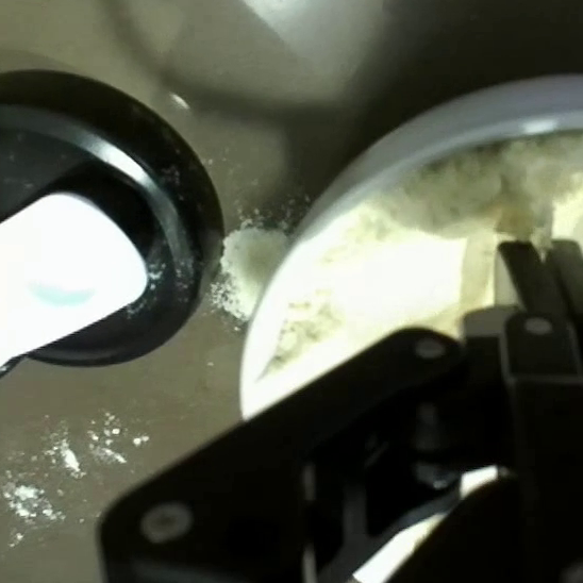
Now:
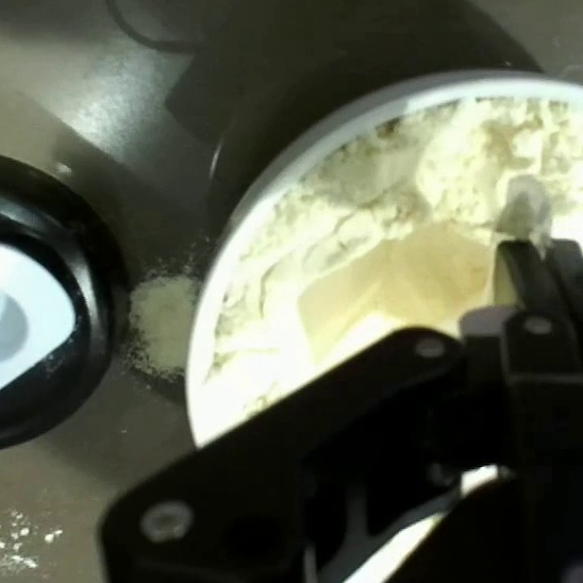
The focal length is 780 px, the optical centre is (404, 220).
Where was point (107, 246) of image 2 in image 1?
[202, 192]
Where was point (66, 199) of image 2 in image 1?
[164, 142]
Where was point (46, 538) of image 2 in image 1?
[134, 441]
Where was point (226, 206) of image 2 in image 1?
[329, 168]
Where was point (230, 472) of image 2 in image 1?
on the gripper
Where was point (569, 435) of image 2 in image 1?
on the gripper
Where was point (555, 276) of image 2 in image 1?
on the gripper
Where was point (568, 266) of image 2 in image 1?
on the gripper
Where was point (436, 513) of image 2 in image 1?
on the gripper
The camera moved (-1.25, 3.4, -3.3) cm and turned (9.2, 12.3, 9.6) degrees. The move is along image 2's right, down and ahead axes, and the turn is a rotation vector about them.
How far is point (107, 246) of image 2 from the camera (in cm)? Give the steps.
In image 1: (202, 192)
Lens distortion: small
Corrected for the turn = (202, 192) rotated by (-9.2, -12.3, -9.6) degrees = (16, 373)
Shift in y = 373 − 246 = 127 px
Pixels from centre = 373 − 220 = 153 px
Depth = (focal length × move down − pixels from centre × move ahead) / shift = (780 × 3.4 − 153 × (-3.3)) / 127 = (2652 − (-504.9)) / 127 = 3156.9 / 127 = 24.9 cm
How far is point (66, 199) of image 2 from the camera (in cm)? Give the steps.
In image 1: (164, 142)
Lens distortion: small
Corrected for the turn = (164, 142) rotated by (-9.2, -12.3, -9.6) degrees = (-35, 326)
Shift in y = 326 − 199 = 127 px
Pixels from centre = 326 − 220 = 106 px
Depth = (focal length × move down − pixels from centre × move ahead) / shift = (780 × 3.4 − 106 × (-3.3)) / 127 = (2652 − (-349.8)) / 127 = 3001.8 / 127 = 23.6 cm
